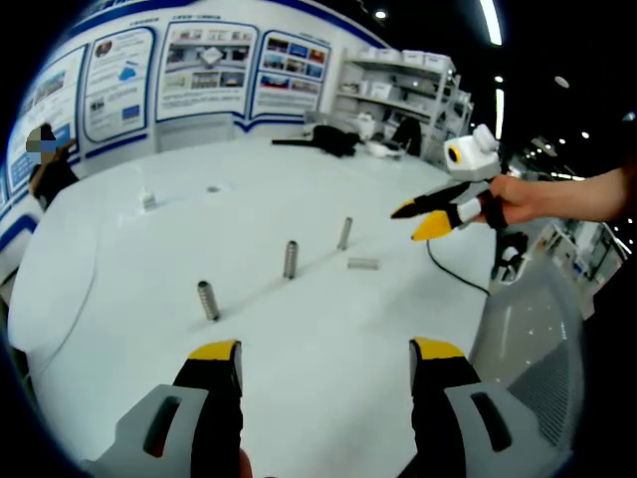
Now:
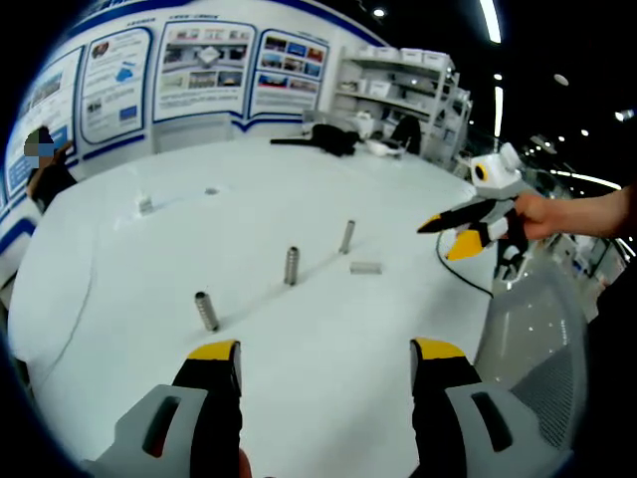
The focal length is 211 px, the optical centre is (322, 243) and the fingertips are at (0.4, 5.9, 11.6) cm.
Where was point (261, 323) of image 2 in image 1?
[261, 316]
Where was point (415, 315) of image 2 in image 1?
[411, 311]
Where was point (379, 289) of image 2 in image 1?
[376, 285]
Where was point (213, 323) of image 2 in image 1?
[214, 312]
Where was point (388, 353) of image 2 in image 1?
[387, 351]
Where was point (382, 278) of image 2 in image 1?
[378, 275]
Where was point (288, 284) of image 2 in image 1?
[287, 277]
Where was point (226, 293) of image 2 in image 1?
[226, 286]
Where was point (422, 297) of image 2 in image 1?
[418, 294]
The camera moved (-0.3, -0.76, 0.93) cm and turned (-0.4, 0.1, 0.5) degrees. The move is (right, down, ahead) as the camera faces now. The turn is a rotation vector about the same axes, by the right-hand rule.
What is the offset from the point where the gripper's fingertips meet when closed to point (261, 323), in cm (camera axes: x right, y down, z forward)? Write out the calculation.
Same point in image 1: (261, 316)
Lens distortion: small
Without the rotation = (261, 316) rotated by (0.4, -0.1, -0.5) degrees = (261, 315)
Disparity in y = 315 - 323 = -8 px, too small to triangulate
Depth ≈ 22.1 cm
Right of the camera ≈ -6.9 cm
Down from the camera ≈ 9.0 cm
Offset = (right, down, depth) - fingertips = (-6.9, 9.0, 22.1) - (0.4, 5.9, 11.6) = (-7.3, 3.1, 10.5) cm
Between the fingers? no
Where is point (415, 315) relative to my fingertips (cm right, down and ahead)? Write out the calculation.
Same point in image 1: (411, 311)
Lens distortion: too large to triangulate
Depth ≈ 26.5 cm
Right of the camera ≈ 13.1 cm
Down from the camera ≈ 10.0 cm
Offset = (right, down, depth) - fingertips = (13.1, 10.0, 26.5) - (0.4, 5.9, 11.6) = (12.7, 4.1, 14.9) cm
Between the fingers? no
